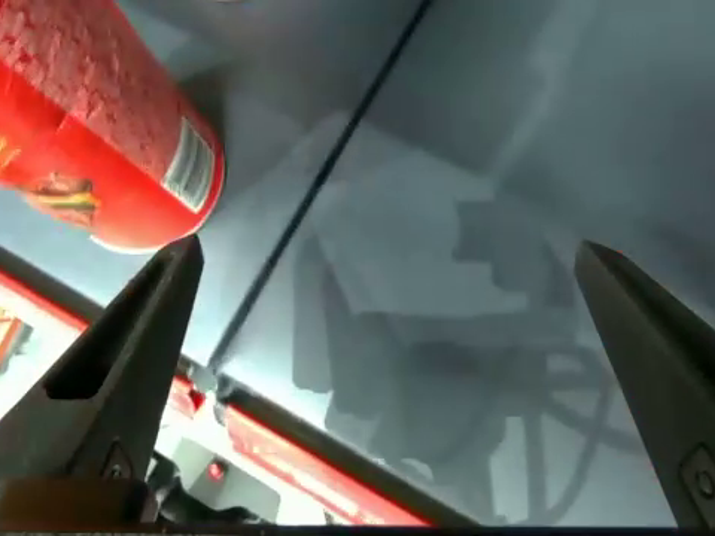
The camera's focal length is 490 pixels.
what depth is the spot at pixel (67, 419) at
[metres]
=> Its depth is about 0.070 m.
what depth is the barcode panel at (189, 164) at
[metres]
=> Its depth is about 0.191 m.
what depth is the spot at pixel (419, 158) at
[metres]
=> Its depth is about 0.224 m.
